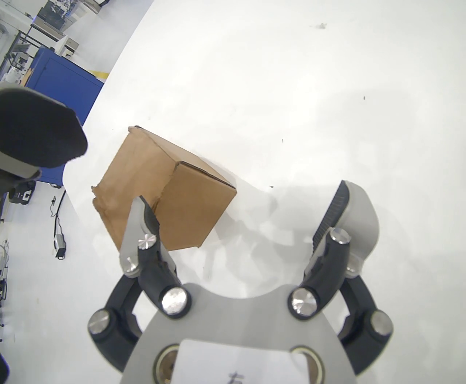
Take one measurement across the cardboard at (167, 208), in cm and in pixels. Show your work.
Real size ≈ 11.2 cm
Edges: (106, 171), (208, 233)
Size in pixels = √((208 - 106)² + (233 - 171)²) = 119 px
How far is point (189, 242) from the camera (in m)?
0.165
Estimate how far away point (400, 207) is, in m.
0.123
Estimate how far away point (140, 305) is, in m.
0.206
